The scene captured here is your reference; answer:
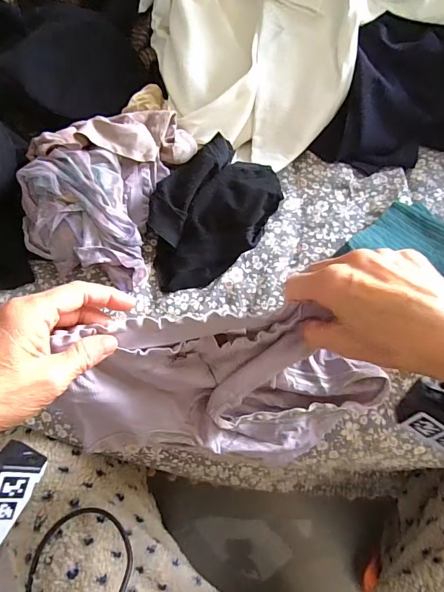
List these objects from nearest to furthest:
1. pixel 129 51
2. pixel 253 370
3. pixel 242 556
pixel 253 370
pixel 129 51
pixel 242 556

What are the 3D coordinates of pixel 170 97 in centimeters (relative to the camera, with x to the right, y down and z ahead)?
(-6.8, -26.0, 52.6)

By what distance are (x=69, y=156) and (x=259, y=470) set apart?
410 millimetres

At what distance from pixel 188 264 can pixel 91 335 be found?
178 mm

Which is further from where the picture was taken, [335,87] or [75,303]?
[335,87]

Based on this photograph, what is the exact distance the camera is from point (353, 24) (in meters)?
0.470

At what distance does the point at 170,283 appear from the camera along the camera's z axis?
0.425 metres

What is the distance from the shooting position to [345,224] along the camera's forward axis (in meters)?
0.465

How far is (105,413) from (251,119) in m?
0.402

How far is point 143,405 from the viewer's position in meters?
0.323

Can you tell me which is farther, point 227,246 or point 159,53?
point 159,53

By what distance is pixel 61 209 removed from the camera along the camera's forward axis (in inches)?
15.58

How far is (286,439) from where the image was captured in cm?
36.2

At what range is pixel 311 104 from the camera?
497 millimetres

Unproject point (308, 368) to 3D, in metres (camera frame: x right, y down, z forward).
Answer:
(0.084, 0.071, 0.381)

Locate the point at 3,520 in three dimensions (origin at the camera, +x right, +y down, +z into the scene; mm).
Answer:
(-136, 139, 230)

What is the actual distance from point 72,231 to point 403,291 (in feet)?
1.037

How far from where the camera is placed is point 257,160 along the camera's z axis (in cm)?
52.2

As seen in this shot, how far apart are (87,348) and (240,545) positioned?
1538 millimetres

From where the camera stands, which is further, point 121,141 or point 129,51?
point 129,51

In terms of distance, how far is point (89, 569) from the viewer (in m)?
0.357

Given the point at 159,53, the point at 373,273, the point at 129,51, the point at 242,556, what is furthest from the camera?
the point at 242,556

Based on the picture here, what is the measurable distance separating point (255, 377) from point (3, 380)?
0.649 feet
